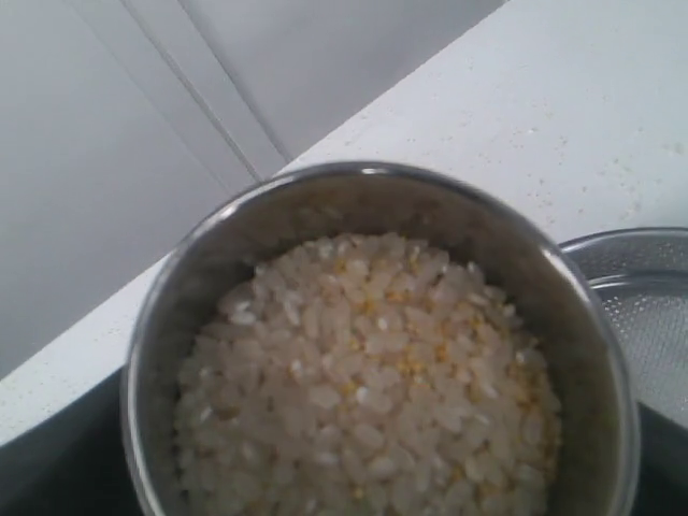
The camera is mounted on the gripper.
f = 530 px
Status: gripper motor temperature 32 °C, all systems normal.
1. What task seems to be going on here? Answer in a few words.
Preparing or measuring grains
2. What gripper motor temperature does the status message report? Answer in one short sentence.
The gripper motor temperature is 32 °C.
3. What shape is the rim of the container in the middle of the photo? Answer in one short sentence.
The rim is round.
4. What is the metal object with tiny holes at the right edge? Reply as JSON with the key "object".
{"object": "sieve"}
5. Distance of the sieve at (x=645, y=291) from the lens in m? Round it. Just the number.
0.28
